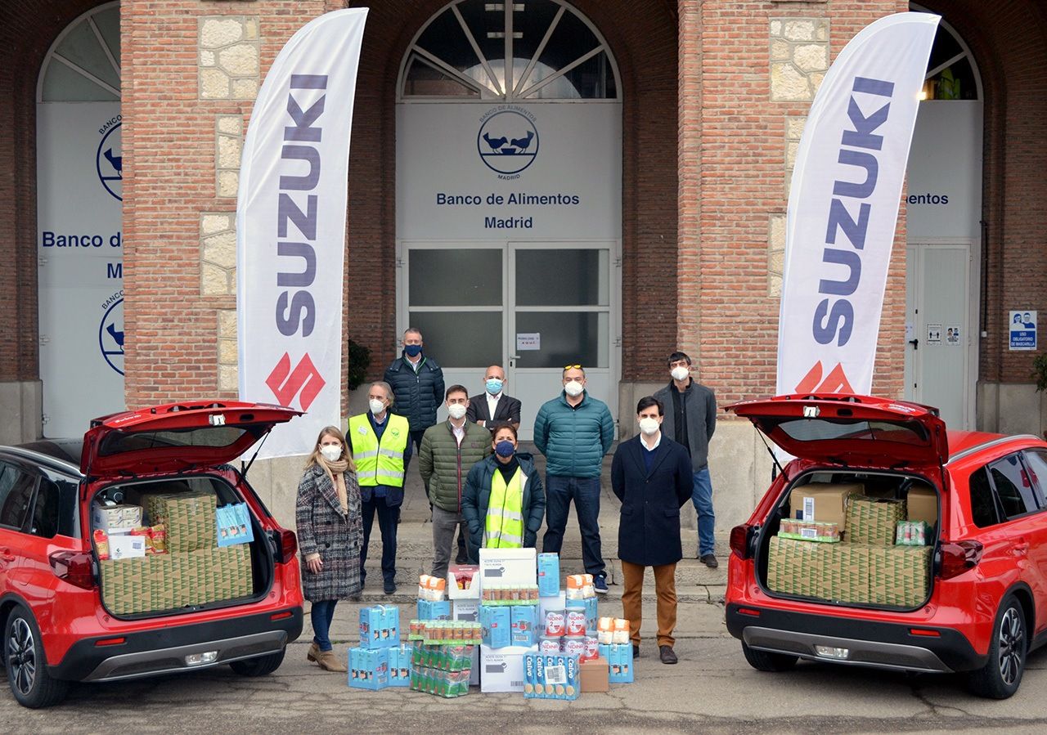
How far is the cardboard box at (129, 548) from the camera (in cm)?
768.4
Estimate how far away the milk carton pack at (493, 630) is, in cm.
816.4
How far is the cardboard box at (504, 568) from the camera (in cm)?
839.1
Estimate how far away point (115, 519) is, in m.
7.797
